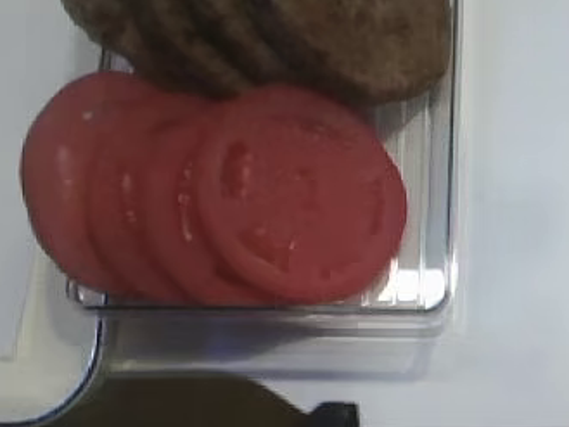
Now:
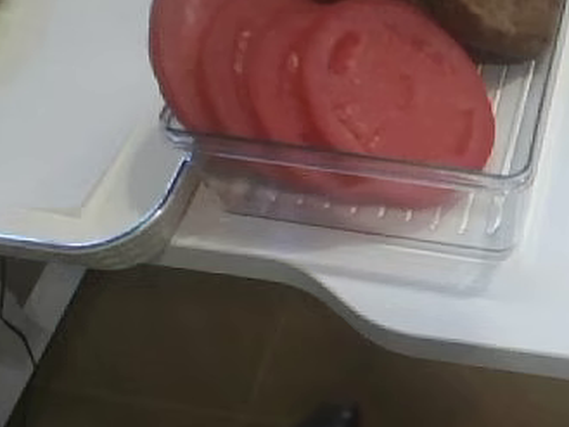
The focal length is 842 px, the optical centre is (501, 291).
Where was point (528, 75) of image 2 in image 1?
[426, 108]
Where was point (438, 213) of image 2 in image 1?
[367, 295]
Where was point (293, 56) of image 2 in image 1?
[183, 193]
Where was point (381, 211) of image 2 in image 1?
[309, 312]
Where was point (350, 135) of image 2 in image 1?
[263, 261]
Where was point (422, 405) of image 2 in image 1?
hidden
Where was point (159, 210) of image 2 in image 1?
[93, 362]
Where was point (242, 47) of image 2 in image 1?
[129, 192]
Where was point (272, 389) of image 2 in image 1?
hidden
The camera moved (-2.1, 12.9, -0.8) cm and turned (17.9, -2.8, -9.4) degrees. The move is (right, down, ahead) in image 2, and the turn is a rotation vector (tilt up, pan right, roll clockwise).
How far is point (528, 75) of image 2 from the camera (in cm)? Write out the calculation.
In image 1: (426, 108)
Lens distortion: small
With the camera's turn undone = (426, 108) rotated by (-17.9, 2.8, 9.4) degrees = (477, 367)
Parallax in y = 367 - 75 = 292 px
Pixels from centre = 367 - 291 = 76 px
Depth = (focal length · move down - pixels from centre · move ahead) / parallax = (842 · 12.9 - 76 · (-0.8)) / 292 = (10861.8 - (-60.8)) / 292 = 10922.6 / 292 = 37.4 cm
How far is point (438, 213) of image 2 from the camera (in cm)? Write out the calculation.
In image 1: (367, 295)
Lens distortion: small
With the camera's turn undone = (367, 295) rotated by (-17.9, 2.8, 9.4) degrees = (383, 545)
Parallax in y = 545 - 213 = 332 px
Pixels from centre = 545 - 291 = 254 px
Depth = (focal length · move down - pixels from centre · move ahead) / parallax = (842 · 12.9 - 254 · (-0.8)) / 332 = (10861.8 - (-203.2)) / 332 = 11065 / 332 = 33.3 cm
